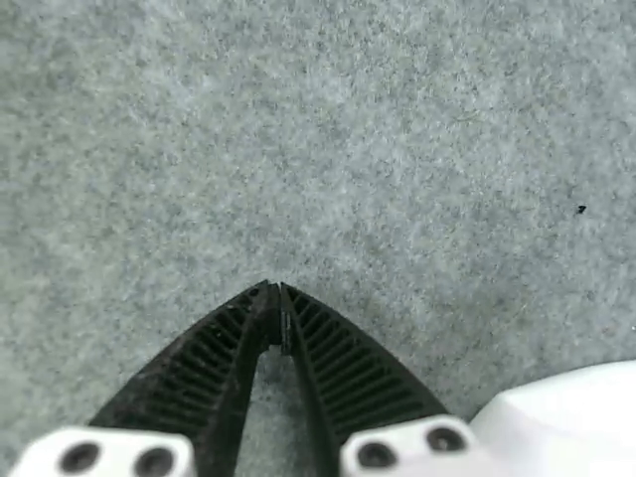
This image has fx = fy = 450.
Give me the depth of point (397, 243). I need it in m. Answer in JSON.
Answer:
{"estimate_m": 0.143}
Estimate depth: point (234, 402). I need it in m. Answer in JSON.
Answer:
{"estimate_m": 0.095}
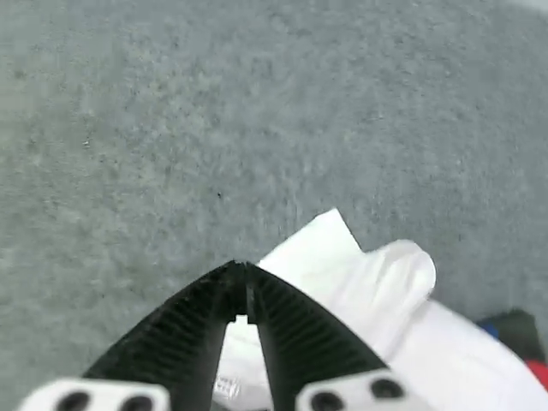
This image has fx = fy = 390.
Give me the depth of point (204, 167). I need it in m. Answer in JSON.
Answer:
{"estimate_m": 0.275}
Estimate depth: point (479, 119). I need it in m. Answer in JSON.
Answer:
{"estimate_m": 0.334}
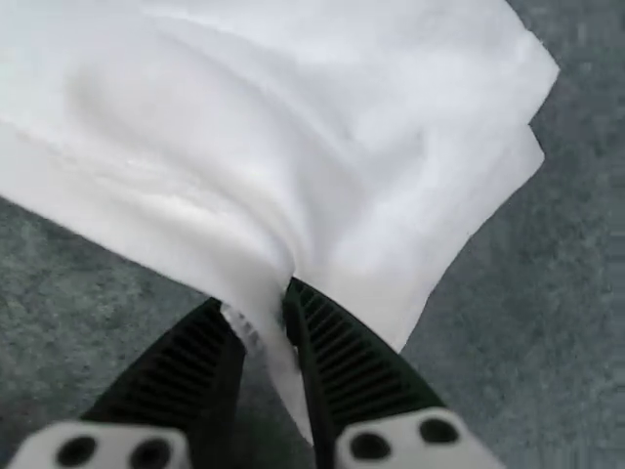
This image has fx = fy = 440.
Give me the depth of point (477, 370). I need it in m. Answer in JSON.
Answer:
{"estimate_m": 0.228}
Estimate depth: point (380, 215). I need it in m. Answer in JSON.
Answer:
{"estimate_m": 0.175}
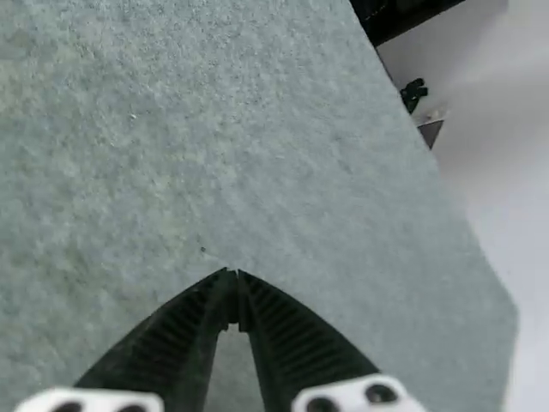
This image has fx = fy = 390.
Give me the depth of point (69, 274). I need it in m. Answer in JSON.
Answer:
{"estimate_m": 0.216}
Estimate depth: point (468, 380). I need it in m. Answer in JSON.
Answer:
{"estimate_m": 0.418}
